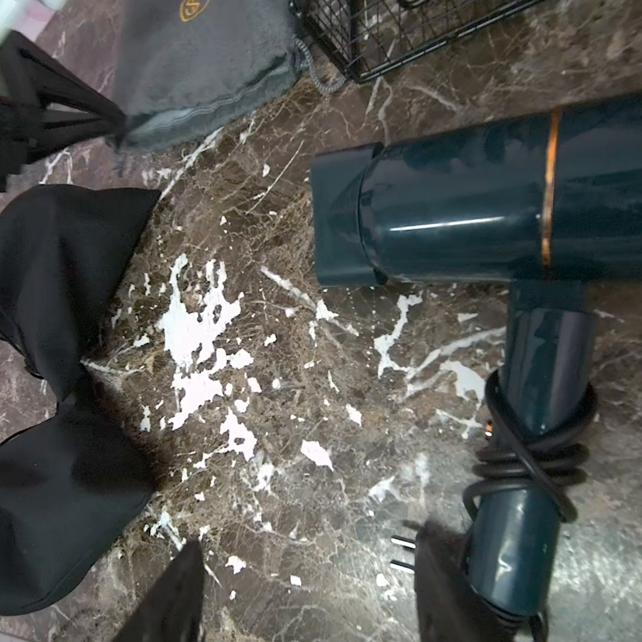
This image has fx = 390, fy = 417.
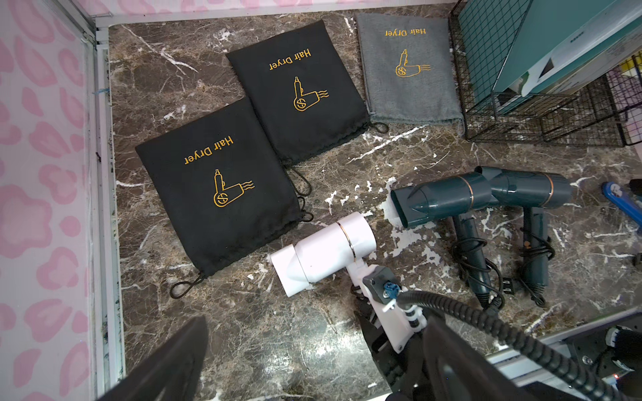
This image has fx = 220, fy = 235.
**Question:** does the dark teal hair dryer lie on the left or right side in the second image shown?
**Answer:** right

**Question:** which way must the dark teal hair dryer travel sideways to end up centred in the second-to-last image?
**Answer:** left

